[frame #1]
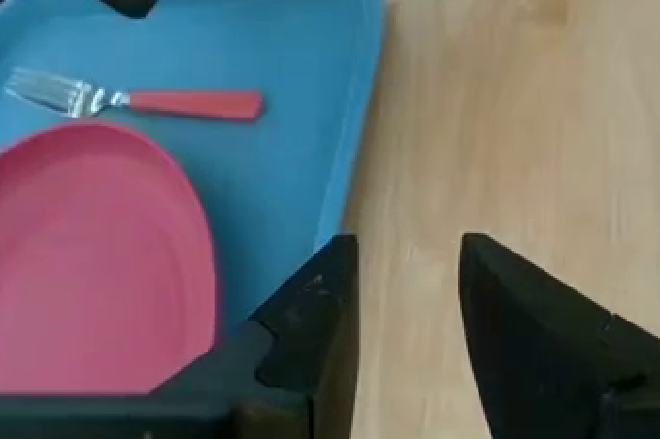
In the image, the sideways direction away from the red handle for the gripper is right.
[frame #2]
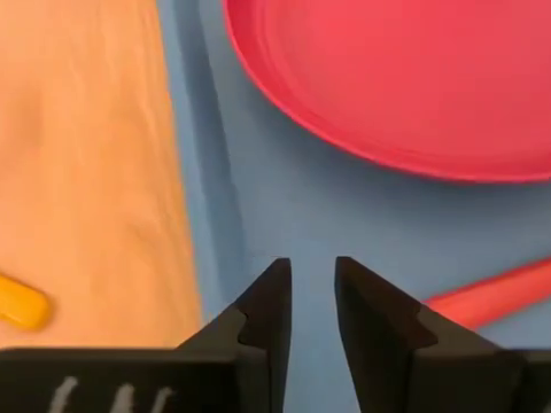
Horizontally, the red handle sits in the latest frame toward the right.
